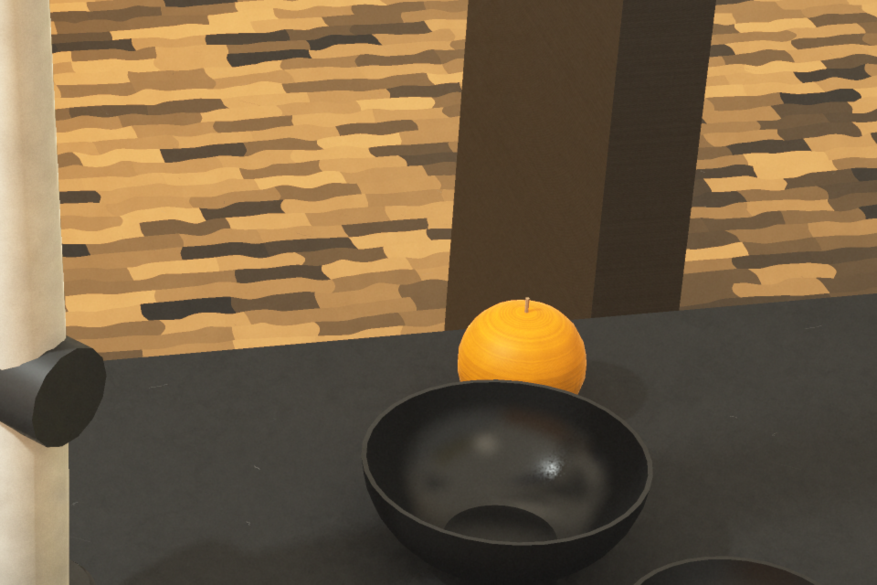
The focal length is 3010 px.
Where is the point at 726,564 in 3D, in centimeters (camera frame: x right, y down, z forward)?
(16.9, 15.9, 176.5)

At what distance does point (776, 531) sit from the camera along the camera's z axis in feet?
6.138

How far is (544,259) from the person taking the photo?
2.925 metres

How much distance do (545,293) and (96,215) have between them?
837 millimetres

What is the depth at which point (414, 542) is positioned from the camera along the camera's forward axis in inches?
69.47

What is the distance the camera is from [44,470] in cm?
165.4

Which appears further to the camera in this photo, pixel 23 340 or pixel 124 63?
pixel 124 63

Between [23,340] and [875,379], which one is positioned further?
[875,379]

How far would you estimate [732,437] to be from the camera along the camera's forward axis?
1.958 m

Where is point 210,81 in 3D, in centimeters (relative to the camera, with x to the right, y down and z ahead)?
(-29.5, -27.2, 389.9)

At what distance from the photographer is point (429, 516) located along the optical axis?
6.072 feet

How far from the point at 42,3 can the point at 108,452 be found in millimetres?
463

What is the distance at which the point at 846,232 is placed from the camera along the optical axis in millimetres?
3662

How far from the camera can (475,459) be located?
1.885m

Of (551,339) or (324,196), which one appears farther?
(324,196)

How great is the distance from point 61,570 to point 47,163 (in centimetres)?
26.6

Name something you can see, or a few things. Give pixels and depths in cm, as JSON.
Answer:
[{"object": "bowl", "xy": [505, 479], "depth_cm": 188.2}]

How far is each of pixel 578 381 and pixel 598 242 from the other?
83.0cm
